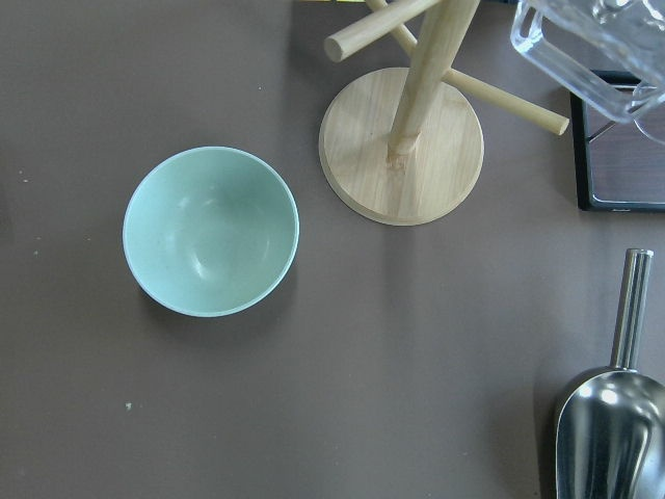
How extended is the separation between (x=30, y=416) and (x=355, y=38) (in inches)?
15.65

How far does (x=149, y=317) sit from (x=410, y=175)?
0.260 m

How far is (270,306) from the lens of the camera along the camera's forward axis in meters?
0.416

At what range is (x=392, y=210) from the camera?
423 mm

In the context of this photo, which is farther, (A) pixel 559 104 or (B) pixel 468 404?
(A) pixel 559 104

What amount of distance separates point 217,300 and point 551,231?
298 millimetres

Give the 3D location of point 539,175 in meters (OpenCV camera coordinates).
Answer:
(0.190, -0.067, 0.443)

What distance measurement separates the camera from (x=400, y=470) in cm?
39.2

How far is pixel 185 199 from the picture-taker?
1.326 feet

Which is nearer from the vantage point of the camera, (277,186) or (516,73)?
(277,186)

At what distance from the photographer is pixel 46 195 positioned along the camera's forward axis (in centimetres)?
43.0

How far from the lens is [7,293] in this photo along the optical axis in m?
0.414

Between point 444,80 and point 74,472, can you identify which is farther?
point 74,472

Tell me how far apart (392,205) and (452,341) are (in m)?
0.129

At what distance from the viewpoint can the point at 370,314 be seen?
416mm

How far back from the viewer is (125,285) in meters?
0.417

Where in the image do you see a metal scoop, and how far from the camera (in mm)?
(608, 437), 379 mm

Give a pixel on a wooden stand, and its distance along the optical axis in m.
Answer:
(401, 146), 0.410 m

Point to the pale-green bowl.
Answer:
(212,231)

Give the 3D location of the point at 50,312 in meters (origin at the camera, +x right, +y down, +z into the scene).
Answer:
(-0.243, 0.055, 0.411)
